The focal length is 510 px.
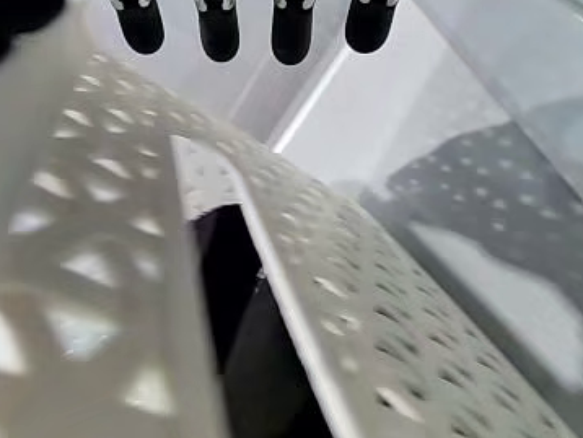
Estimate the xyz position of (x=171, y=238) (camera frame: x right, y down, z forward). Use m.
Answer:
(-0.024, 0.004, 0.102)

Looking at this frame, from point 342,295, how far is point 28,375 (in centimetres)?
6.8

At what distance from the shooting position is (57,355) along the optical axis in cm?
5.2

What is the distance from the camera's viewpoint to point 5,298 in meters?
0.053

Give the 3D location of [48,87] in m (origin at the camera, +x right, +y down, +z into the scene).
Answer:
(-0.059, -0.032, 0.118)

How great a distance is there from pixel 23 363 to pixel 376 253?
0.426 ft

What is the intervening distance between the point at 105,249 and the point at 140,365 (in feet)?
0.060

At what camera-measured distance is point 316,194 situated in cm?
18.1

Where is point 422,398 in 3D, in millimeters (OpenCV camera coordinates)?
(21, 29, 90)

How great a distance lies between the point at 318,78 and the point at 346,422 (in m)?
0.355

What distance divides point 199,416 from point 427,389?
0.050 meters

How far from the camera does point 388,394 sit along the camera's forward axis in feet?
0.264

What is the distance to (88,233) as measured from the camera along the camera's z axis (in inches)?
2.67

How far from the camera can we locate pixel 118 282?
6.4cm

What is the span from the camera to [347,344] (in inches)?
3.36

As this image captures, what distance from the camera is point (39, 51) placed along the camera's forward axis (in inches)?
4.58

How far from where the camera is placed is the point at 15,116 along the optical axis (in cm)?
9.5
